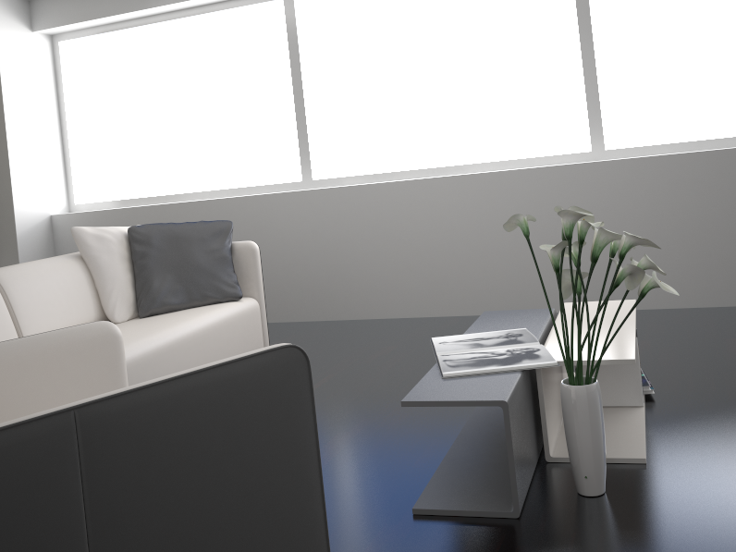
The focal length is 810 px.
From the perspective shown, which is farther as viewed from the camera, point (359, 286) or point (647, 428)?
point (359, 286)

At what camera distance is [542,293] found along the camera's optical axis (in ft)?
16.2

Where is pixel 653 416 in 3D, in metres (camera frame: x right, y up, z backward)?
(1.00, -0.48, -2.95)

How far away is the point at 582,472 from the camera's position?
7.70 feet

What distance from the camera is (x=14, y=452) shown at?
1.19 m

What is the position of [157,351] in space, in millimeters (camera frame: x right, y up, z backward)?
(-843, -298, -3341)

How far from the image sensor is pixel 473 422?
3.05m

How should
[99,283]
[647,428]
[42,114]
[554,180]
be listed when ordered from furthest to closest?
[42,114] → [554,180] → [99,283] → [647,428]

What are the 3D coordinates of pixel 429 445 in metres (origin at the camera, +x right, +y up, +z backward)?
(0.21, -0.57, -2.91)

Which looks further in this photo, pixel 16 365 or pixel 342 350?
pixel 342 350

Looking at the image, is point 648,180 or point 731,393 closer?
point 731,393

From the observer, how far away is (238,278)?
14.0 feet

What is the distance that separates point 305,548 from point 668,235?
11.9ft

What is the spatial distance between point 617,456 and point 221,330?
1.93 meters

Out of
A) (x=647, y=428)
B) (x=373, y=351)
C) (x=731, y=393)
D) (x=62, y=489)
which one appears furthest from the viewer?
(x=373, y=351)

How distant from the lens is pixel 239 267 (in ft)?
13.9

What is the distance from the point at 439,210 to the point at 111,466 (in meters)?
3.92

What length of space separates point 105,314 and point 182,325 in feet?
1.74

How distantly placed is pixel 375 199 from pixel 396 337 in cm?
98

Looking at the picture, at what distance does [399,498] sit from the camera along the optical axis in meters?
2.49

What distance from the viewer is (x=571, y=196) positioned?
4768mm

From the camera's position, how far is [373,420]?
3253mm

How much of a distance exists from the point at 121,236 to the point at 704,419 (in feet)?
9.03
